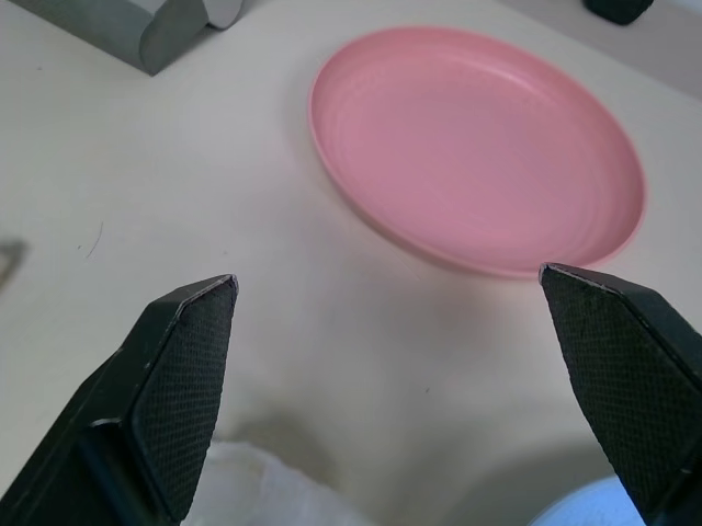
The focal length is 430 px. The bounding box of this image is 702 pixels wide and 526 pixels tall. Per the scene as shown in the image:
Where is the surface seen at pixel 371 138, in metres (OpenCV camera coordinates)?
(0.016, -0.075, 0.263)

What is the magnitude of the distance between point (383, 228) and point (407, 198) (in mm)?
32

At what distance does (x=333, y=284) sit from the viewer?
0.675 ft

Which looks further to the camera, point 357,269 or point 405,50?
point 405,50

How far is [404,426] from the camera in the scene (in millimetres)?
174

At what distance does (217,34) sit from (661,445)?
32.8cm

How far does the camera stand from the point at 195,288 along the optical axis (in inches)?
3.35

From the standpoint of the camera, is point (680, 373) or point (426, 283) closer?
point (680, 373)

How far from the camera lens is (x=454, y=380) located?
18.7cm

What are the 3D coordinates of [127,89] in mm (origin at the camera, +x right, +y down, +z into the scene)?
(-127, -102, 251)

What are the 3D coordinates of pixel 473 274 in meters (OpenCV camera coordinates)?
(0.066, 0.006, 0.223)

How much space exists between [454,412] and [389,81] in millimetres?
218

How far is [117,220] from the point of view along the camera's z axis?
202mm

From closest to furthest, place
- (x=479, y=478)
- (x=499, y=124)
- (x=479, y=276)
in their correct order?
(x=479, y=478) → (x=479, y=276) → (x=499, y=124)

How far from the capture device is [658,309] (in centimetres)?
7.1

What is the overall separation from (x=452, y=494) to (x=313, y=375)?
6.9 cm

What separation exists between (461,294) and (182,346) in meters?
0.165

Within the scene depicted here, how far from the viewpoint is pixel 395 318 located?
201 millimetres

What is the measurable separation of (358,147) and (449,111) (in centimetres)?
8.4

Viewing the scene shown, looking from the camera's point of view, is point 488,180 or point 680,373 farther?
point 488,180

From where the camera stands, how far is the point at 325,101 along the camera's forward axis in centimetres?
25.8

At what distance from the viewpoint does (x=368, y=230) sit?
0.745ft

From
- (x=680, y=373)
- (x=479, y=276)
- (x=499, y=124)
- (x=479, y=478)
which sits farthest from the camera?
(x=499, y=124)
